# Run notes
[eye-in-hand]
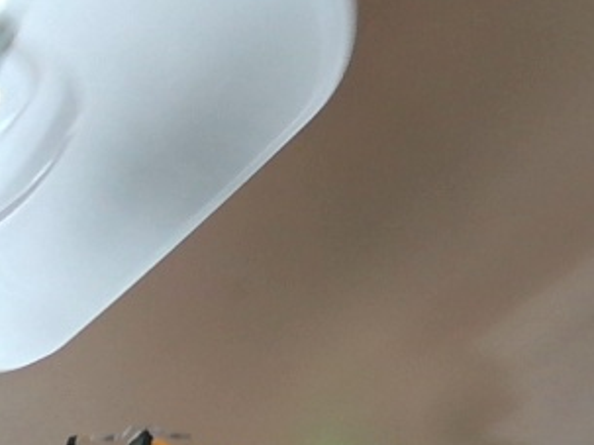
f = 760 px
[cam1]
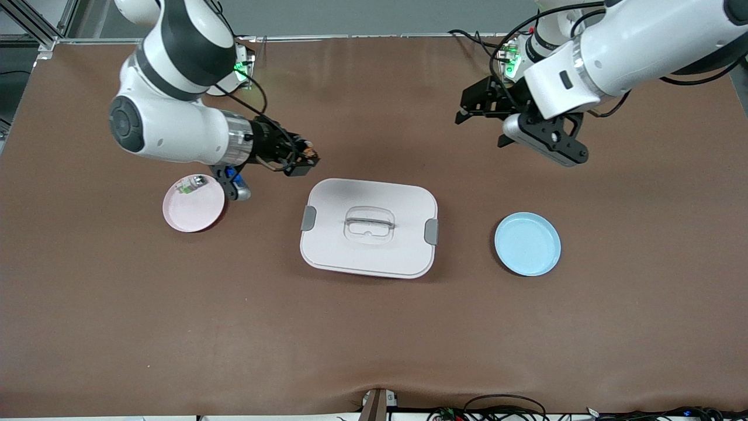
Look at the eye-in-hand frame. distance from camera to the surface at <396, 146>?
0.520m

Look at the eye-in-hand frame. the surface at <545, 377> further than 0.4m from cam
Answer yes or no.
Yes

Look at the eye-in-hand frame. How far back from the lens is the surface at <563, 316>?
0.633m

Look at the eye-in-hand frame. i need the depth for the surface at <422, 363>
0.678m

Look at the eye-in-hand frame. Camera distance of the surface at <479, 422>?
0.740m

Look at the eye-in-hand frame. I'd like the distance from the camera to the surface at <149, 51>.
0.310m

